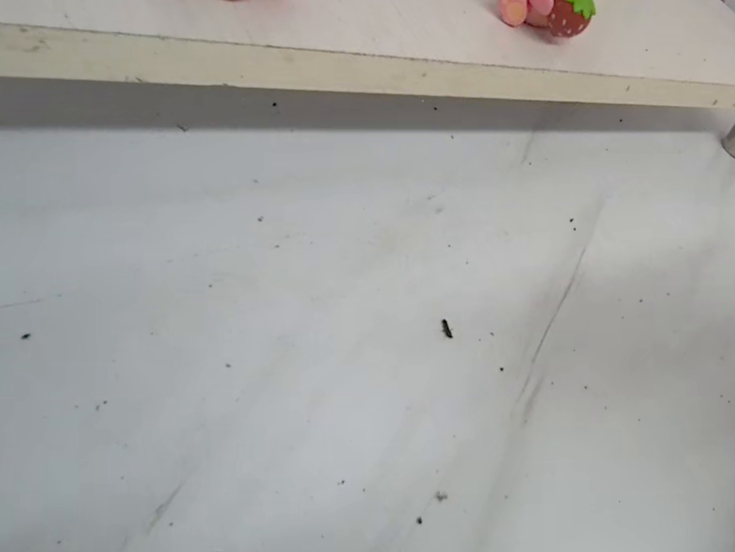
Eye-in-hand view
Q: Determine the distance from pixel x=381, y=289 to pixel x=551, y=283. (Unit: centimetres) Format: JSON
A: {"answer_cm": 8.2}
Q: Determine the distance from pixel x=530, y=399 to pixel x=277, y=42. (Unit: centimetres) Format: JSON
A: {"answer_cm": 14.7}
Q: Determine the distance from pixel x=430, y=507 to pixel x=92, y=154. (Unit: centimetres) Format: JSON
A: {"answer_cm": 16.7}
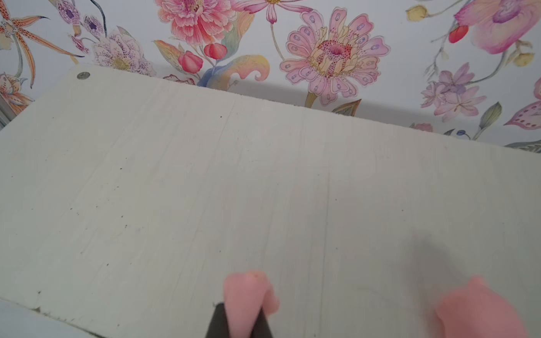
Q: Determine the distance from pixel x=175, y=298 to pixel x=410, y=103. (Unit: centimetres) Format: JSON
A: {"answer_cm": 45.6}
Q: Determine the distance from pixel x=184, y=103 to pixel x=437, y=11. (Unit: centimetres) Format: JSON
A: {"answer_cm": 33.9}
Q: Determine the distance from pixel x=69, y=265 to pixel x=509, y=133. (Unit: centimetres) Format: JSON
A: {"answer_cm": 61.5}
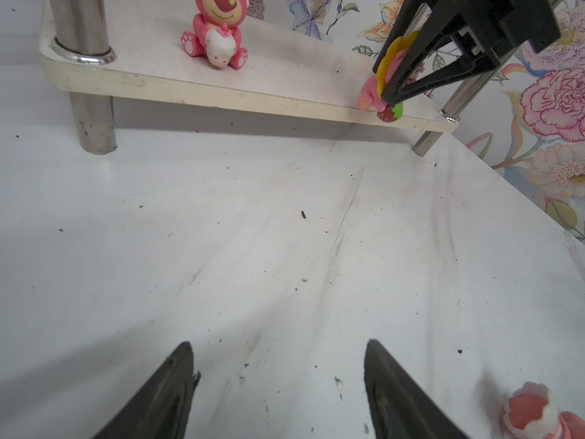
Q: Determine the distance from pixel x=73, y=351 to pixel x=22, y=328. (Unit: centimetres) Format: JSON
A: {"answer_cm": 2.4}
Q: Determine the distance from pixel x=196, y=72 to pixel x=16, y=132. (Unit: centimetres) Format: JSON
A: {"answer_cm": 13.0}
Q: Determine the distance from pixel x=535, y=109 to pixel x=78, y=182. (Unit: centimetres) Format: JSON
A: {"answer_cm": 80.1}
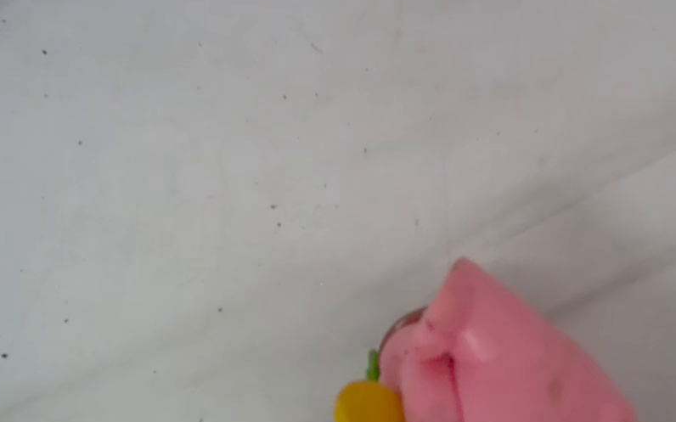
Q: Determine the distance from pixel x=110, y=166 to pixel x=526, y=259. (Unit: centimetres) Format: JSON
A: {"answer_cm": 9.8}
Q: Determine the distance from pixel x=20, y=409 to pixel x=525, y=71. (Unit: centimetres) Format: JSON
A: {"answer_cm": 13.6}
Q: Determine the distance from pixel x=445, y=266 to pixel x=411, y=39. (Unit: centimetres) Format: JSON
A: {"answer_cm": 4.6}
